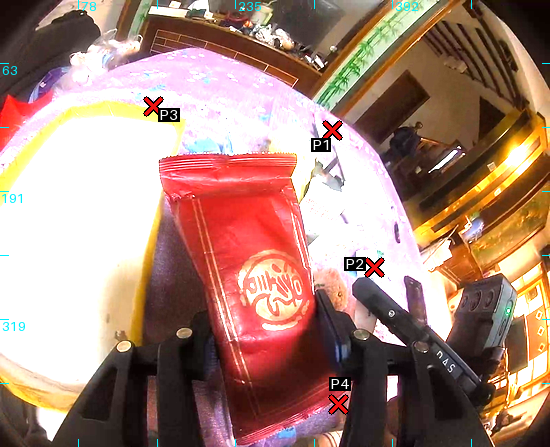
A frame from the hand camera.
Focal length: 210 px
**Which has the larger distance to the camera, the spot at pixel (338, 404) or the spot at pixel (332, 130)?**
The spot at pixel (332, 130) is farther.

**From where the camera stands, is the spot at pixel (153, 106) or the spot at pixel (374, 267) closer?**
Looks like the spot at pixel (374, 267).

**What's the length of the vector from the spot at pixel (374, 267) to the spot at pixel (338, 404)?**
They're about 15.7 centimetres apart.

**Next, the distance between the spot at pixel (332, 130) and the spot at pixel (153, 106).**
Somewhere around 50.2 centimetres.

